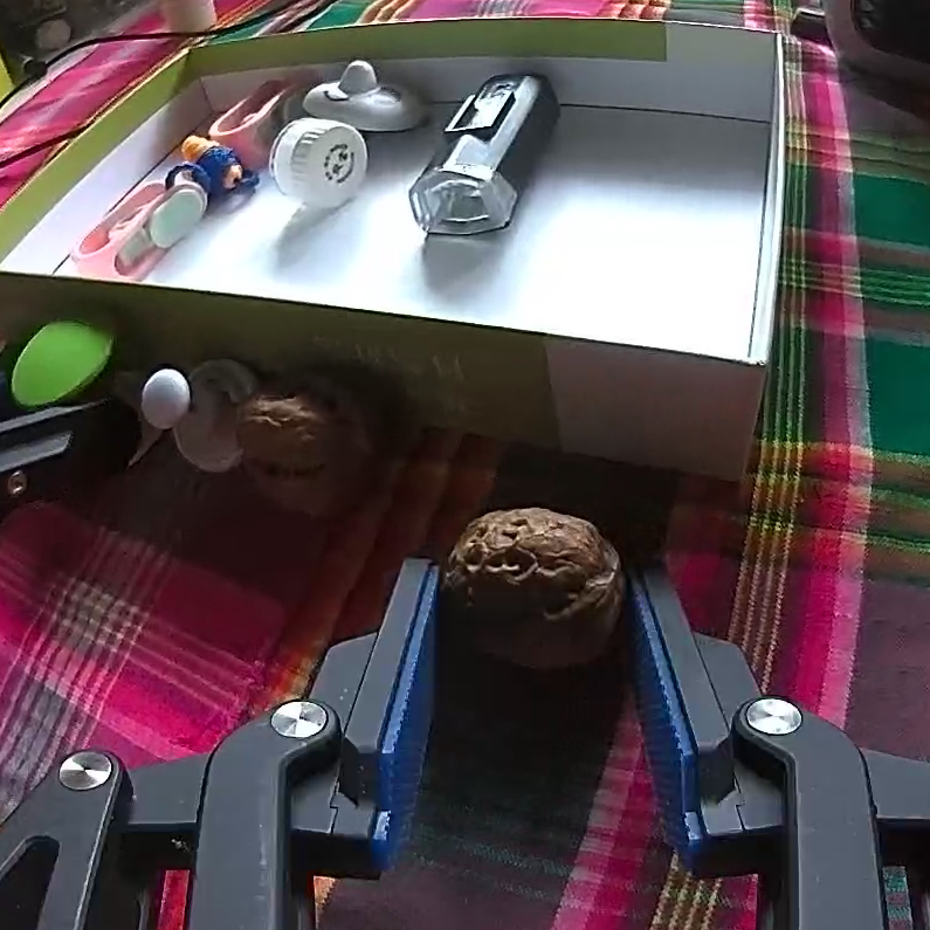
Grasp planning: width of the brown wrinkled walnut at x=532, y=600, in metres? Approximately 0.029 m.
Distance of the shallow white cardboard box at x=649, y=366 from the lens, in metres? I'd say 0.120 m.
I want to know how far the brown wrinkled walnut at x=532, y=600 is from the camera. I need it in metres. I'd estimate 0.105 m.
